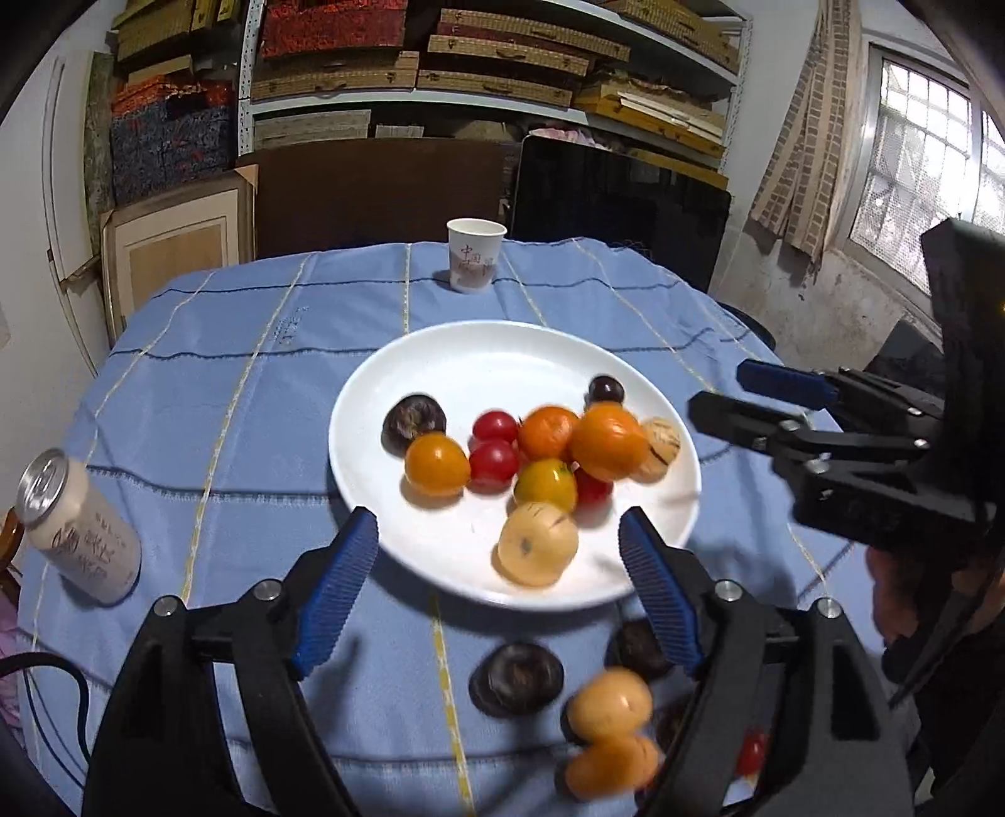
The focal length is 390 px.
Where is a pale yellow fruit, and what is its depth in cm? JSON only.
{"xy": [537, 544], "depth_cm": 18.4}
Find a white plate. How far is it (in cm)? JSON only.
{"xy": [377, 402], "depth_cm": 26.9}
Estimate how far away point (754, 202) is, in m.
1.197
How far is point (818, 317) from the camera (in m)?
1.077
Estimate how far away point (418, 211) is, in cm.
112.0
